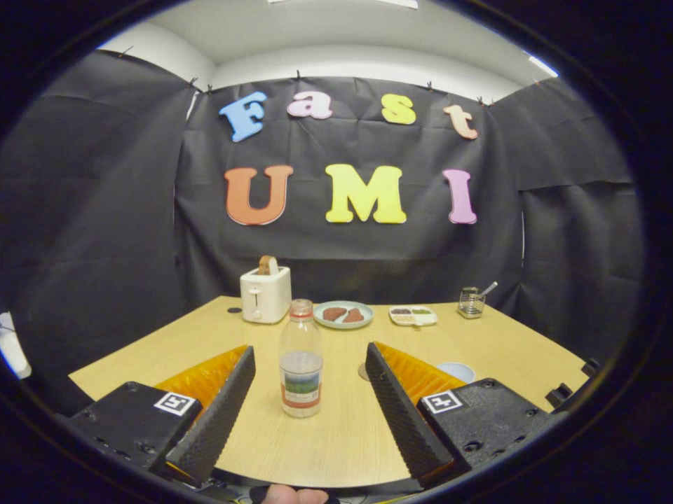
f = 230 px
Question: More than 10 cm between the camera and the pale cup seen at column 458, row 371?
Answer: Yes.

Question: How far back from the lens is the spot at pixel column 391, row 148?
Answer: 100.1 cm.

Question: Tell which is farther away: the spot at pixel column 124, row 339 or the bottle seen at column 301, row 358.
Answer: The spot at pixel column 124, row 339.

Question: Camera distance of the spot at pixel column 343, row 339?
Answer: 51.7 cm.

